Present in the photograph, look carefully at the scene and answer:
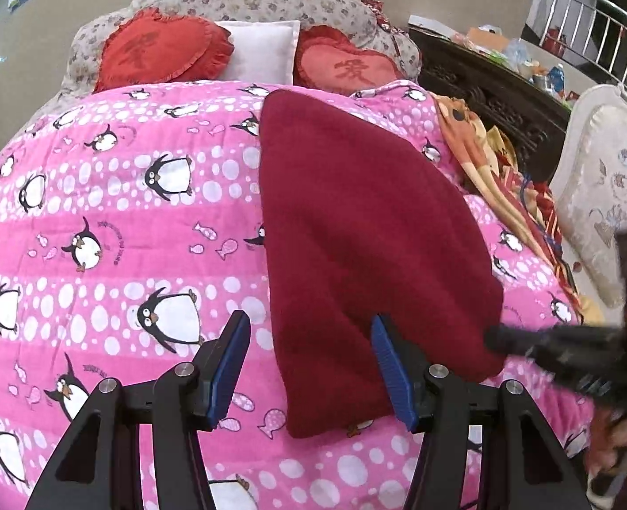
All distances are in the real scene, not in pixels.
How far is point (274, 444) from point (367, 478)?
2.58 inches

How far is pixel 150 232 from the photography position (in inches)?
8.33

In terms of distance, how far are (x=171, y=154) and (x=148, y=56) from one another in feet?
1.692

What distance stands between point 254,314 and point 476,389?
0.518 ft

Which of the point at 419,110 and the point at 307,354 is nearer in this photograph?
the point at 307,354

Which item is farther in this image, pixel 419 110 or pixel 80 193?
pixel 419 110

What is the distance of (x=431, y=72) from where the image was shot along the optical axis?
1.003 metres

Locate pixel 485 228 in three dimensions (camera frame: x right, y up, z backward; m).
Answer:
(0.269, 0.042, -0.365)

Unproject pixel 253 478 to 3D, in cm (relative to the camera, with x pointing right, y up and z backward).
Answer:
(-3.6, -13.6, -12.2)

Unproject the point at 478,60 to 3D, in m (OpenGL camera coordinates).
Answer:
(0.675, 0.787, -0.740)

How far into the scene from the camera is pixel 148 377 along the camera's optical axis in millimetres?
147

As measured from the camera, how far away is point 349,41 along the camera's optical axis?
751mm

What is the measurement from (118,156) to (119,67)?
1.769ft

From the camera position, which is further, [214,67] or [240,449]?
[214,67]

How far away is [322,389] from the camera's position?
0.144 meters

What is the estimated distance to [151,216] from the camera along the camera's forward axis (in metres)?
0.218

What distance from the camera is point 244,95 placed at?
0.330 metres

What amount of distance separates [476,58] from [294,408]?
1274 mm

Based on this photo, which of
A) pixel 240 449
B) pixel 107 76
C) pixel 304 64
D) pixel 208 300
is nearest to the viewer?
pixel 240 449

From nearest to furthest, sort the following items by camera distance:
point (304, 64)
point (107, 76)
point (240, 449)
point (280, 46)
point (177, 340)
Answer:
point (240, 449), point (177, 340), point (107, 76), point (280, 46), point (304, 64)

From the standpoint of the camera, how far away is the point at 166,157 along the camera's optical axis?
0.237 metres

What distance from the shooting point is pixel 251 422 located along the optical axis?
0.477ft

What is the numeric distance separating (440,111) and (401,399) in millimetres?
532
